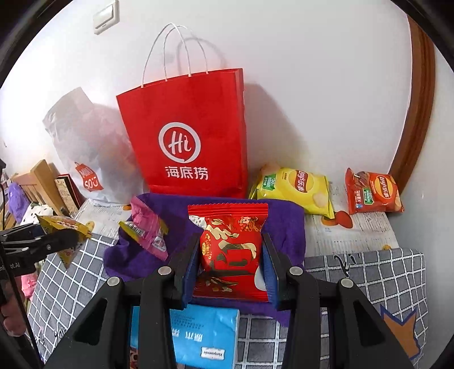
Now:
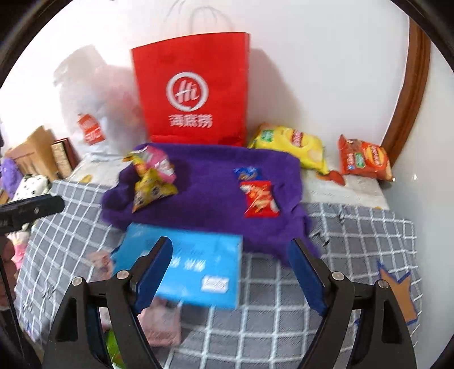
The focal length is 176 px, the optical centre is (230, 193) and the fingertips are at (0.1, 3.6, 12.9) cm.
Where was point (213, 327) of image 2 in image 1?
out of view
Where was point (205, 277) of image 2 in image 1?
[203, 348]
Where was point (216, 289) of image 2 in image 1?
[215, 356]
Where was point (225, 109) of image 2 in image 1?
[220, 160]
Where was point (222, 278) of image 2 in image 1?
[219, 349]
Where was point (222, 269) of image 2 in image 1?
[220, 340]
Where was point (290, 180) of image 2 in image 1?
[293, 233]
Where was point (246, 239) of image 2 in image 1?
[245, 307]
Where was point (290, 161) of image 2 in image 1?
[294, 210]
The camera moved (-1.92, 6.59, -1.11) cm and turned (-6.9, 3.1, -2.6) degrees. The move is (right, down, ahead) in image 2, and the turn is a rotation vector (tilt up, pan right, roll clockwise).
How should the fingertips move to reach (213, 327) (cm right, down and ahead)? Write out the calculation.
In image 1: out of view, so can't triangulate
Depth: about 17.2 cm
Right of the camera: about -2.1 cm
Down from the camera: about 16.8 cm
From the fingertips = (right, down, depth) - fingertips = (-2.1, 16.8, 17.2) - (0.1, 3.6, 12.9) = (-2.2, 13.2, 4.3) cm
Would the fingertips close on that exact spot? no
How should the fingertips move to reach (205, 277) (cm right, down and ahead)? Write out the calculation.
In image 1: (203, 348)
Lens distortion: too large to triangulate
Depth: about 16.7 cm
Right of the camera: about -2.5 cm
Down from the camera: about 8.8 cm
From the fingertips = (right, down, depth) - fingertips = (-2.5, 8.8, 16.7) - (0.1, 3.6, 12.9) = (-2.6, 5.2, 3.8) cm
Would the fingertips close on that exact spot? no
